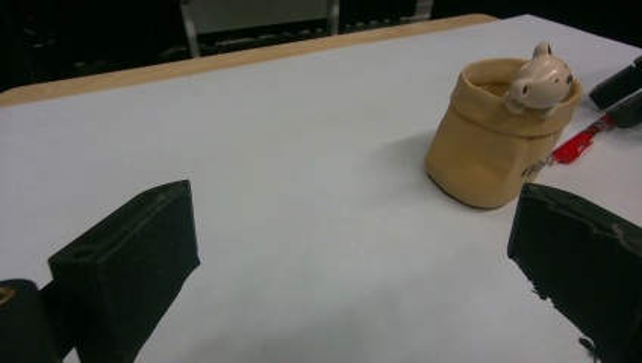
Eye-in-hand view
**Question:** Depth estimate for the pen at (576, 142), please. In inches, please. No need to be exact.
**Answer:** Estimated at 11in.

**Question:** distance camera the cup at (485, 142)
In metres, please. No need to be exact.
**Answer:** Roughly 0.20m.

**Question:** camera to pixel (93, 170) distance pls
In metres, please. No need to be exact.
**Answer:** Close to 0.25m.

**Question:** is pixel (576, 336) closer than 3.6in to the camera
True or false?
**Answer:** False.

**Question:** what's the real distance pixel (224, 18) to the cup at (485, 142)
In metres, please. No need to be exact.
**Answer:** That's roughly 1.75m.

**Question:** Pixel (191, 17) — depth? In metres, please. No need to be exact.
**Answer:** Roughly 1.57m.

